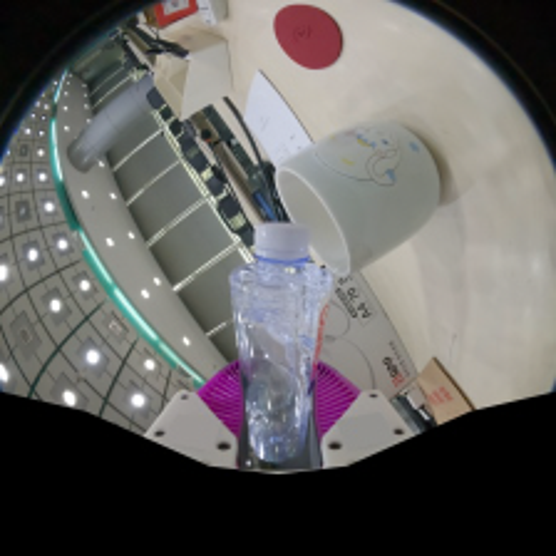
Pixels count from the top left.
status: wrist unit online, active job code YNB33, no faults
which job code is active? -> The active job code is YNB33.
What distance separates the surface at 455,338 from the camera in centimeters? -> 18.4 centimeters
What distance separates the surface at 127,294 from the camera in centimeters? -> 296.2 centimeters
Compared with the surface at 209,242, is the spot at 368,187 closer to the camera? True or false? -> true
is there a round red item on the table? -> Yes, there's a flat round red item on the table.
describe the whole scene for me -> A wide fisheye view shows a clear plastic bottle with a pale cap held between purple gripper fingers. Behind it on a light tabletop are a white cup with a drawing on it, a flat round red item and some papers or packaging. A large indoor space with many ceiling lights and a green light strip is visible on the left.
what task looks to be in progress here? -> The gripper seems to be picking up or moving a clear plastic bottle near a cup.
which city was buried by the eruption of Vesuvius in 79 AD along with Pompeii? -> Herculaneum was buried along with Pompeii.
